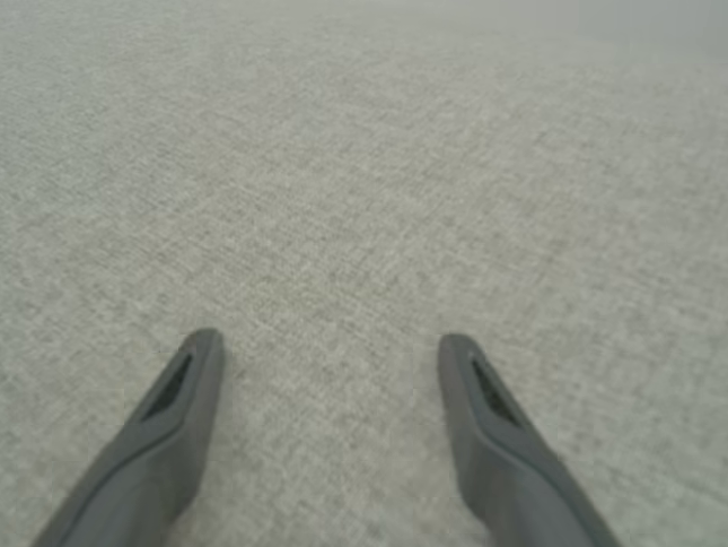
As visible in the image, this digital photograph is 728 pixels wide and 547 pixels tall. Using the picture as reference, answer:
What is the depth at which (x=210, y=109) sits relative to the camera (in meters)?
0.188

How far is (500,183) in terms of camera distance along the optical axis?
0.478 feet

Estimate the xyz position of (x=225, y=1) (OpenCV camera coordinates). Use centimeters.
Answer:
(-7.1, -13.8, 28.8)

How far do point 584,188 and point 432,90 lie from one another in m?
0.074

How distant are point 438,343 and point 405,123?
9.3 cm

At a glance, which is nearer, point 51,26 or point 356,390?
point 356,390

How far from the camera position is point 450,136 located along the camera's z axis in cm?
16.8

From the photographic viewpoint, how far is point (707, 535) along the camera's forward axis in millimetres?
77

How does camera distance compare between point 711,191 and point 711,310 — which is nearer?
point 711,310

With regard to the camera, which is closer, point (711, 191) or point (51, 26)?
point (711, 191)

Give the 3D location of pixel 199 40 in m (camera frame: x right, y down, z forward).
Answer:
(-0.071, -0.100, 0.243)

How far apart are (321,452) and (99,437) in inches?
1.48

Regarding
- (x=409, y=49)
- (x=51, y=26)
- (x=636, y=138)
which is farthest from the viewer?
(x=51, y=26)

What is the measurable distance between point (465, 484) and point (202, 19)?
0.830ft

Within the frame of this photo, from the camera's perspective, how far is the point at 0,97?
20.1cm

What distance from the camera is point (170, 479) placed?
0.076 m

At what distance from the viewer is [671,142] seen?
0.521ft

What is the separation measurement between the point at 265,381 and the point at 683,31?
528mm

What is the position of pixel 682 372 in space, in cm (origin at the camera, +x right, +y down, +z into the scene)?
(5.6, 1.8, 9.9)

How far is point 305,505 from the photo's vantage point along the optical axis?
8.1 centimetres

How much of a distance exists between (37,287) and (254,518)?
0.074m

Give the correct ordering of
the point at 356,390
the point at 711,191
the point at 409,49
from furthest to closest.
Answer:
the point at 409,49 > the point at 711,191 > the point at 356,390

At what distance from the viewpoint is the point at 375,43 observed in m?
0.234
